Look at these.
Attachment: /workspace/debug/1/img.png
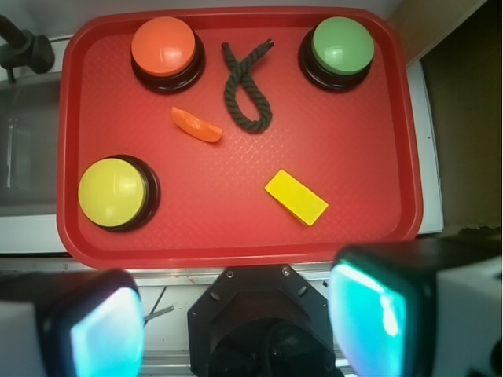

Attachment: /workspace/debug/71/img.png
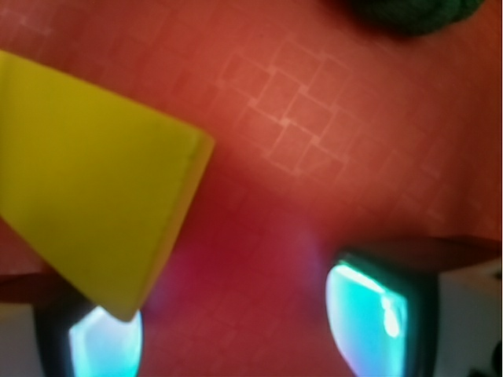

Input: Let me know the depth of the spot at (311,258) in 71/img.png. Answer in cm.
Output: 8.3
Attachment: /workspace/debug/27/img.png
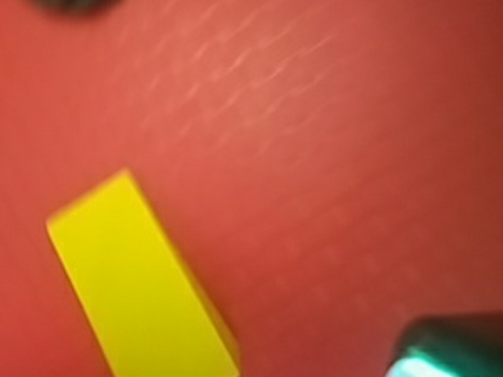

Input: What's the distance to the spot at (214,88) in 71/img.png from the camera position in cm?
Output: 7.4
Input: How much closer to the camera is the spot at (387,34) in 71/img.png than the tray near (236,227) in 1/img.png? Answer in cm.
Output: 22.0
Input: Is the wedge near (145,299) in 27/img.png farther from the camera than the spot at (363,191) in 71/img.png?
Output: Yes.
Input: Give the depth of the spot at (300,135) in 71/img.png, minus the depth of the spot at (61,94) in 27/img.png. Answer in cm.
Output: -8.3
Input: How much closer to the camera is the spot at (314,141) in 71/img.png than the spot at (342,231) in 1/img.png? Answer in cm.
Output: 21.8
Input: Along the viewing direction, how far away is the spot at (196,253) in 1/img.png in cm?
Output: 28.3
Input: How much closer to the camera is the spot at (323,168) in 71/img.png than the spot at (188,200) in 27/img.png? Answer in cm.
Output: 8.4
